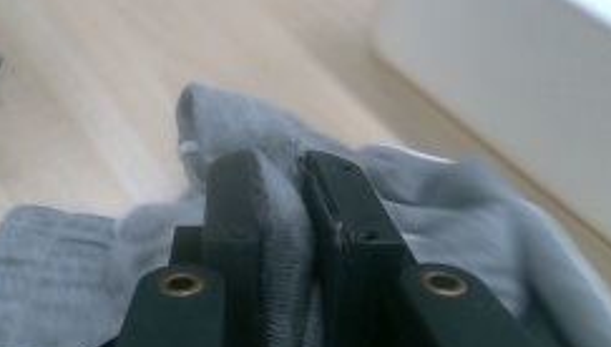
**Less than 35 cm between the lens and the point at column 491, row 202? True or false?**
true

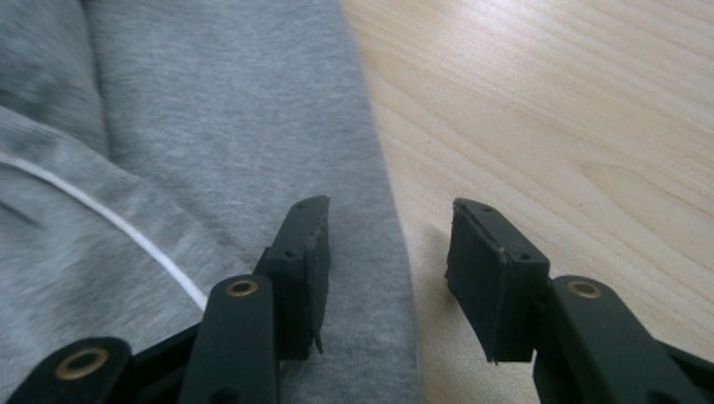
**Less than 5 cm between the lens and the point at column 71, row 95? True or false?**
false

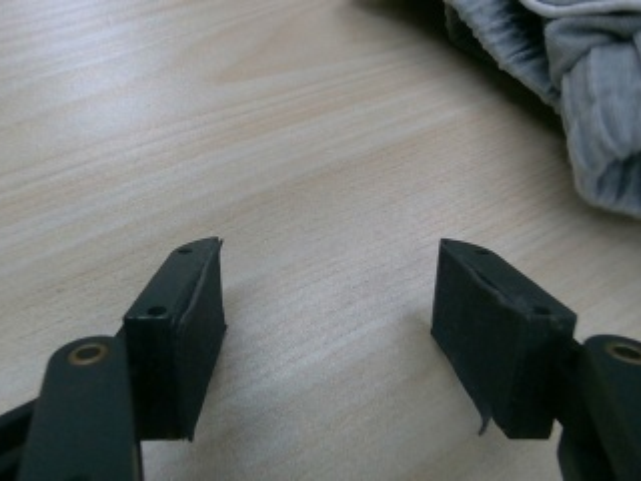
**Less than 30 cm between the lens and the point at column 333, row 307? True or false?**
true

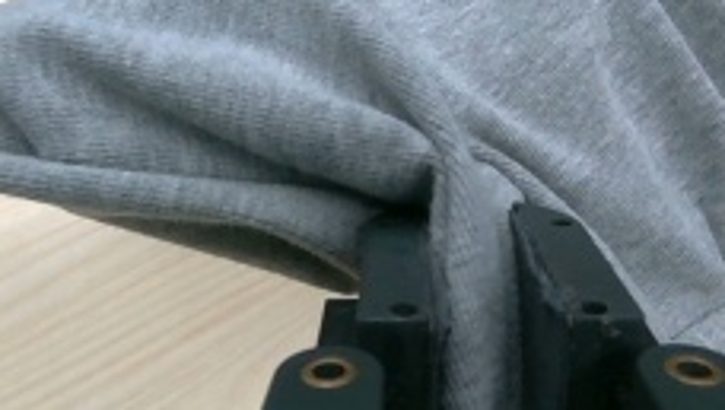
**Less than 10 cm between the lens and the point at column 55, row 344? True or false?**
false

